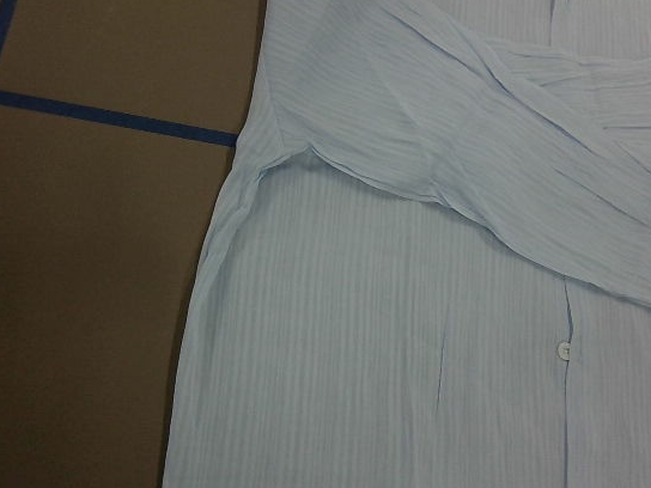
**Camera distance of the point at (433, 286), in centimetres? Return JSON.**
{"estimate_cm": 38.3}

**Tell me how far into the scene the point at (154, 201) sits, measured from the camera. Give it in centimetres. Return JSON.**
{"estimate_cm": 35.5}

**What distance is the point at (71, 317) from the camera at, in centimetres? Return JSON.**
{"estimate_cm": 32.6}

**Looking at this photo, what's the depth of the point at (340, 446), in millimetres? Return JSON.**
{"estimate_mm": 342}

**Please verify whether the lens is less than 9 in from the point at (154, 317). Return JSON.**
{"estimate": false}

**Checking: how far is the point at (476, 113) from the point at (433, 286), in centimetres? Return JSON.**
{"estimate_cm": 14.1}

